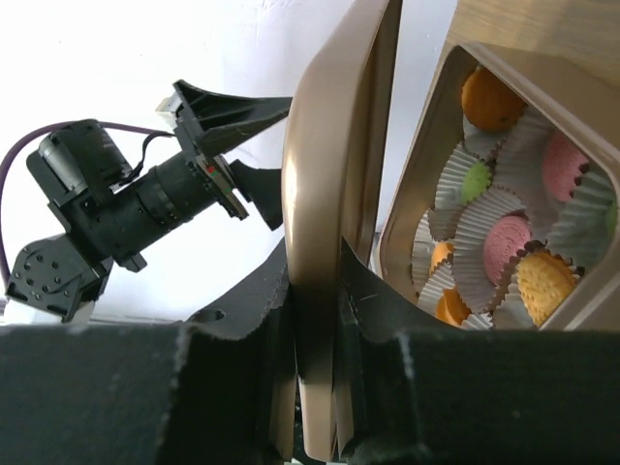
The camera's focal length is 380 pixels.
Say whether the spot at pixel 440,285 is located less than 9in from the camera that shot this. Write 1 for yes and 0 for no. 0
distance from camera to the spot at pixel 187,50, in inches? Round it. 20
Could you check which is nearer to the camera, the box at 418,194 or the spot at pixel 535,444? spot at pixel 535,444
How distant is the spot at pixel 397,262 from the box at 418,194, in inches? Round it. 3
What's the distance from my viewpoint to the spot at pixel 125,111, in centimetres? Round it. 56
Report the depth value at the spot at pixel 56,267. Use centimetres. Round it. 34
